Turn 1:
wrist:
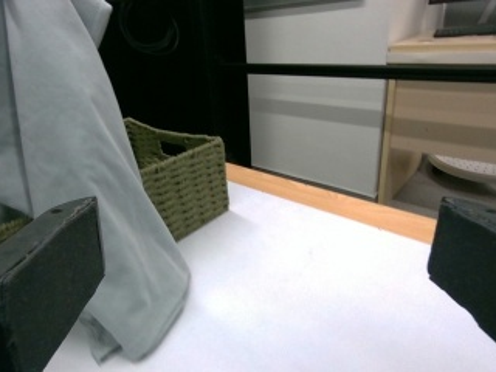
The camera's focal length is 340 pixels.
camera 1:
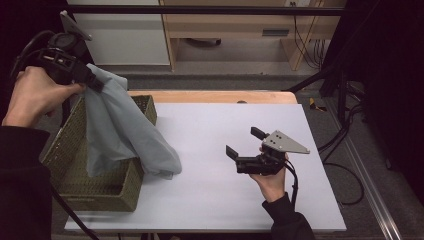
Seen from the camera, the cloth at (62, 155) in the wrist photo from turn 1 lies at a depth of 28.3 cm.
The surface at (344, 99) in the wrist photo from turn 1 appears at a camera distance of 152.0 cm.
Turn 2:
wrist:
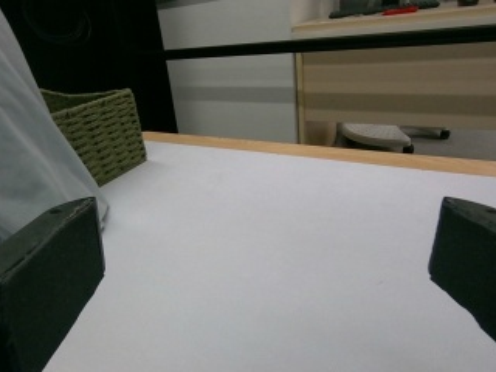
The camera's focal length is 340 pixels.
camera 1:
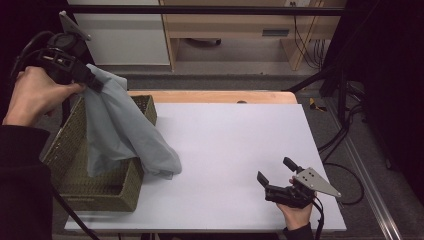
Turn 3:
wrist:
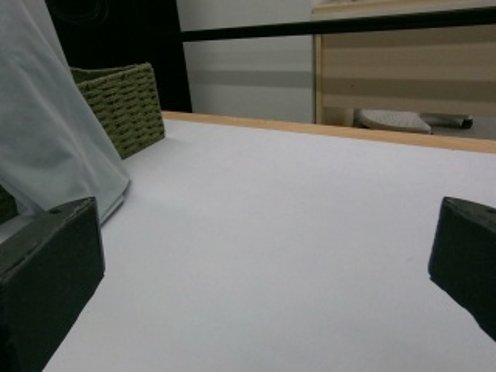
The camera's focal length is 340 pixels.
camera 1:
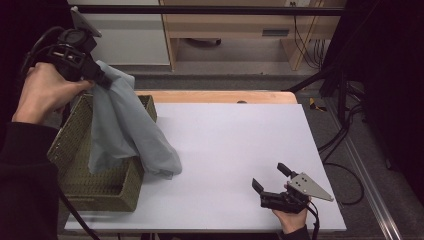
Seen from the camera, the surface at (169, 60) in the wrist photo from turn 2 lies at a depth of 145.7 cm.
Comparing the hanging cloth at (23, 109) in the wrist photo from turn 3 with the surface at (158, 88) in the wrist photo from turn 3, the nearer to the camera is the hanging cloth at (23, 109) in the wrist photo from turn 3.
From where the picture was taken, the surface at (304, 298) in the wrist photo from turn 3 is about 23.7 cm away.
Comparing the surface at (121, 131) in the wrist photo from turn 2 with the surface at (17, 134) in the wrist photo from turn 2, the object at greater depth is the surface at (121, 131) in the wrist photo from turn 2.
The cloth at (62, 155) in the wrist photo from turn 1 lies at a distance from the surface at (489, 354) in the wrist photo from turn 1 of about 39.5 cm.
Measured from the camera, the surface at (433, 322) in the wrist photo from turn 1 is 31.6 cm away.
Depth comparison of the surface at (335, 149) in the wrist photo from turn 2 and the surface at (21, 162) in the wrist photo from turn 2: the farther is the surface at (335, 149) in the wrist photo from turn 2.
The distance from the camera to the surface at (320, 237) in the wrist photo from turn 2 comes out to 32.8 cm.
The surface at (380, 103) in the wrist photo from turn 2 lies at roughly 142.6 cm from the camera.
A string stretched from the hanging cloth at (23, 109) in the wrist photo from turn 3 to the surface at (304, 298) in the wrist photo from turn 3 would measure 30.4 cm.
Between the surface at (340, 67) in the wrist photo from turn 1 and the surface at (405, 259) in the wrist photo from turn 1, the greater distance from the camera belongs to the surface at (340, 67) in the wrist photo from turn 1.
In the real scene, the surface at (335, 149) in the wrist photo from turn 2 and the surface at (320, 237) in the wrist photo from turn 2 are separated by 26.7 cm, point to point.
